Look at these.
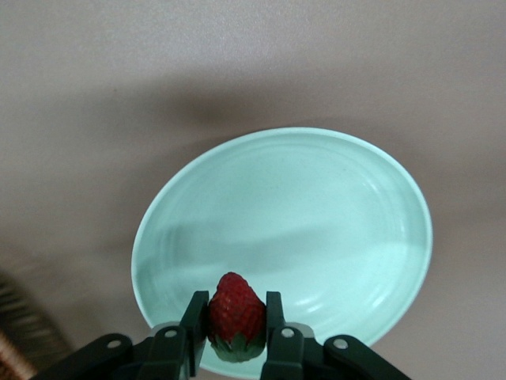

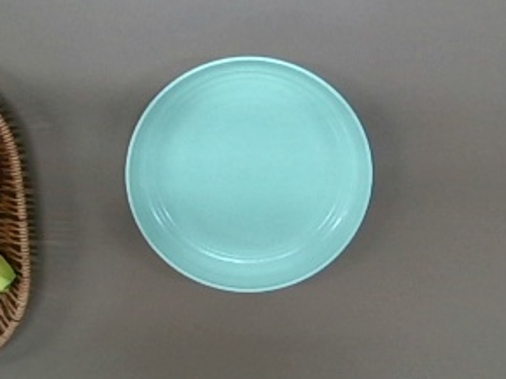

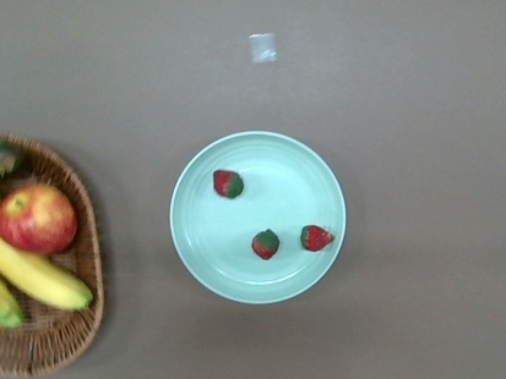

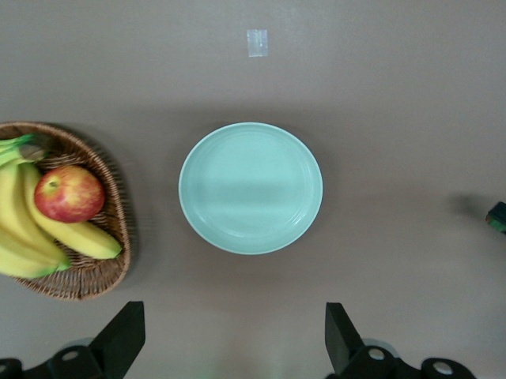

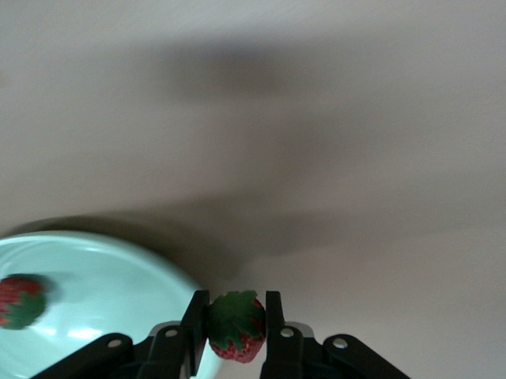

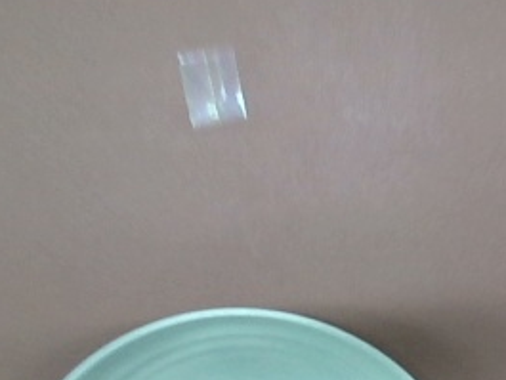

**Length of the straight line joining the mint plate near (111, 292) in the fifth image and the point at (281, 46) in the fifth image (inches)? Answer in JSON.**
{"estimate_in": 8.1}

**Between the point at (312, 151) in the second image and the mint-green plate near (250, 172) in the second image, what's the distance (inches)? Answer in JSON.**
{"estimate_in": 2.1}

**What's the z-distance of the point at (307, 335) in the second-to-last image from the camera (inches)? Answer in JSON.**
{"estimate_in": 5.0}

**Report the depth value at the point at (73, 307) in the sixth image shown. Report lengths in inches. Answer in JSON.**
{"estimate_in": 13.1}

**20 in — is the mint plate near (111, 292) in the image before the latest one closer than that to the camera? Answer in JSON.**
{"estimate": true}

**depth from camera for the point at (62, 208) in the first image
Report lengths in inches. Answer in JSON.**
{"estimate_in": 7.6}

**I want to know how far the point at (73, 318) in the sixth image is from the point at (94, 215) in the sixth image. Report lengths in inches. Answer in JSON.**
{"estimate_in": 1.8}

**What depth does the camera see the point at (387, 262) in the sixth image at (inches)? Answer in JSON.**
{"estimate_in": 12.5}

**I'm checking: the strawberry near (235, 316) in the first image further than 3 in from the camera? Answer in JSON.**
{"estimate": true}

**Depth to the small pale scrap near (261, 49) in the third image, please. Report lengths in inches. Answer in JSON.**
{"estimate_in": 21.5}

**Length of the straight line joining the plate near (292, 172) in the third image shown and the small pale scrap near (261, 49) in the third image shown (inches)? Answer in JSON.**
{"estimate_in": 5.5}

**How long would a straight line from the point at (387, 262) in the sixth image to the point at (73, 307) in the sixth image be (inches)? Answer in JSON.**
{"estimate_in": 5.4}

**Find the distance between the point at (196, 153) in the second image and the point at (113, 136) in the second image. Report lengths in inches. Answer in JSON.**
{"estimate_in": 2.8}

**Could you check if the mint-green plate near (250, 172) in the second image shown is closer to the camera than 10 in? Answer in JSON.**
{"estimate": false}

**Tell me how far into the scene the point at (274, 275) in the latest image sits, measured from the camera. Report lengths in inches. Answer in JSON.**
{"estimate_in": 12.7}

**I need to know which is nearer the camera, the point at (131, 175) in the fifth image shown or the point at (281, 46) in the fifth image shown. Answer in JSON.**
{"estimate": "point at (281, 46) in the fifth image shown"}

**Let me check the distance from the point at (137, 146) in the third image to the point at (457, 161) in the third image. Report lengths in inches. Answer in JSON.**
{"estimate_in": 14.7}

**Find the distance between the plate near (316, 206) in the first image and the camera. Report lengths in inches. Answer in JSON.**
{"estimate_in": 8.1}

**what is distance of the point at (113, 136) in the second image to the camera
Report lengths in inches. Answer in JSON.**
{"estimate_in": 21.8}

